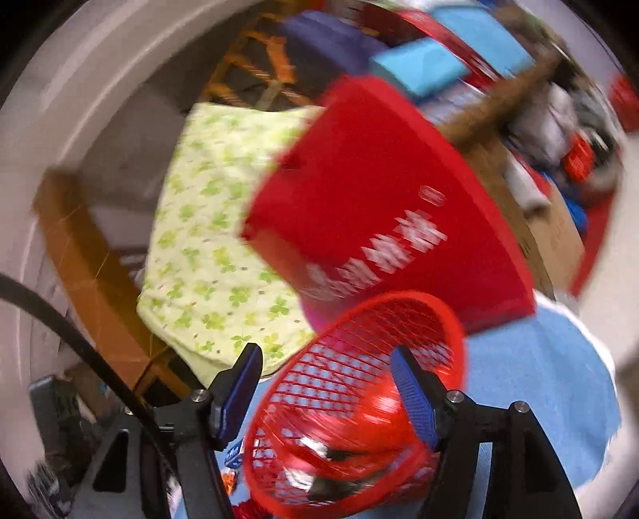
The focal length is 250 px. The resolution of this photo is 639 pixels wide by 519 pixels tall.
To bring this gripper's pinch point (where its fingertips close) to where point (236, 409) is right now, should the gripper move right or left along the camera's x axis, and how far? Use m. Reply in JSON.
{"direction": "left", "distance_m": 0.034}

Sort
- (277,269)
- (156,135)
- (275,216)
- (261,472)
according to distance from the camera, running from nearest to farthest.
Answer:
1. (261,472)
2. (275,216)
3. (277,269)
4. (156,135)

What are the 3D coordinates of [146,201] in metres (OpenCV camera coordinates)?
(-2.631, -1.167, 2.828)

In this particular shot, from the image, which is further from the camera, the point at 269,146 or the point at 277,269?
the point at 269,146

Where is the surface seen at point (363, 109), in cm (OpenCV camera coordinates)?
(3.5, -15.0, 17.5)

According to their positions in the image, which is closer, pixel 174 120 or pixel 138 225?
pixel 174 120

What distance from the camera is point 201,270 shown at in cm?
117.5

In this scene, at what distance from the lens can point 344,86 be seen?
0.17 meters

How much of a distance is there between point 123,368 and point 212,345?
0.68 m

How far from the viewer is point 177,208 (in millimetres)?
1165

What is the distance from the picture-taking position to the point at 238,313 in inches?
45.45

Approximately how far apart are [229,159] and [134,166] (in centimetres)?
254.2

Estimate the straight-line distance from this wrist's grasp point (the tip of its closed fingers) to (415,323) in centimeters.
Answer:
15.0

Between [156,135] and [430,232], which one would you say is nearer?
[430,232]

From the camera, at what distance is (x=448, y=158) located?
0.19 meters

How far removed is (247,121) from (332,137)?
37.78 inches

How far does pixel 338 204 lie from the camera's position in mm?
239

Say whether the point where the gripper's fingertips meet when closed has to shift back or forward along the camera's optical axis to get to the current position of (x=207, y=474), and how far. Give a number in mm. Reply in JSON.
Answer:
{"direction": "back", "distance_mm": 84}

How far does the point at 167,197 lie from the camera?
1.17 m

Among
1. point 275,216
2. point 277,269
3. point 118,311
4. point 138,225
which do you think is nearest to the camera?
point 275,216

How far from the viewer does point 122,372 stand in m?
1.03

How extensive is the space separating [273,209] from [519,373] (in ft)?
1.09

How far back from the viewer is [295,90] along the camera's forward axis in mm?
1173

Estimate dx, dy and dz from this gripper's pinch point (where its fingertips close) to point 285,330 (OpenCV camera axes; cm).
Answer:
(-16.1, 18.3, 90.4)

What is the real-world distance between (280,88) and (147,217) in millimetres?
3121

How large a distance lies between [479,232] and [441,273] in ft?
0.20

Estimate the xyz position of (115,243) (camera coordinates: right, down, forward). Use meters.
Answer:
(-3.072, -0.535, 2.622)
